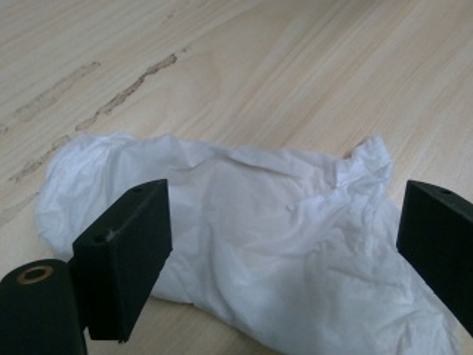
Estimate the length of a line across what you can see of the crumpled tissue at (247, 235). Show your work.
True size ≈ 7.6 cm
Endpoints: (246, 333), (248, 148)
Apparent size = √((248 − 246)² + (333 − 148)²) = 185 px
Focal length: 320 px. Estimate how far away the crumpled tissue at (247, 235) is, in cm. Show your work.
Depth = focal length × true size ÷ apparent size = 320 × 7.6 ÷ 185 = 13.1 cm
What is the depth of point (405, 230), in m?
0.095
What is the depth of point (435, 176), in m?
0.154
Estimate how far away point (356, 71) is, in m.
0.174
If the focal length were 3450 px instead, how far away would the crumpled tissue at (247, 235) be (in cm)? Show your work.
Depth = focal length × true size ÷ apparent size = 3450 × 7.6 ÷ 185 = 141.7 cm
